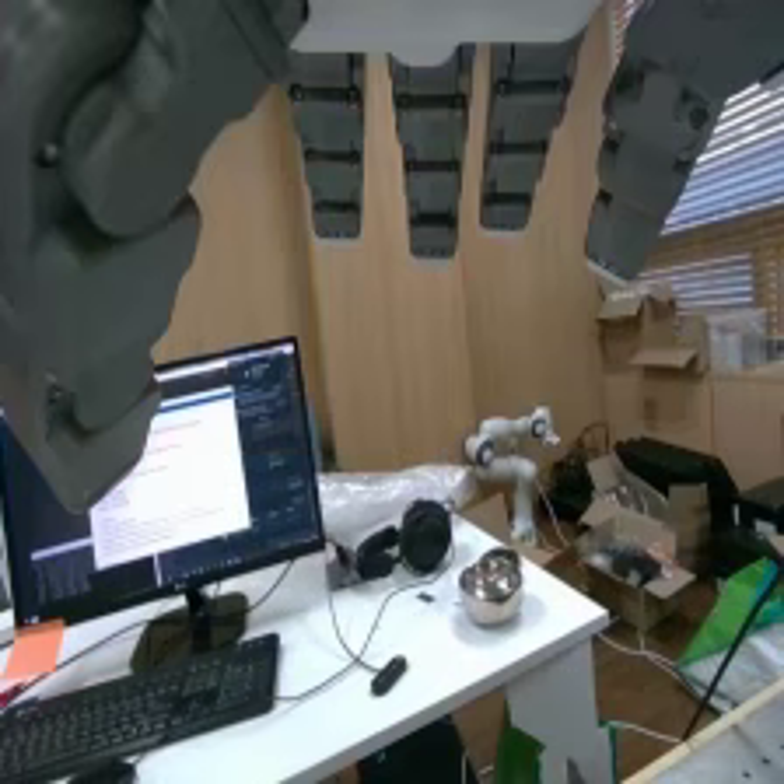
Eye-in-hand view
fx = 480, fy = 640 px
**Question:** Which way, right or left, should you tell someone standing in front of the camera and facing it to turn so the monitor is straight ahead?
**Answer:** right

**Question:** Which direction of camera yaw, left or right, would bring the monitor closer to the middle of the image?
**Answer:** left

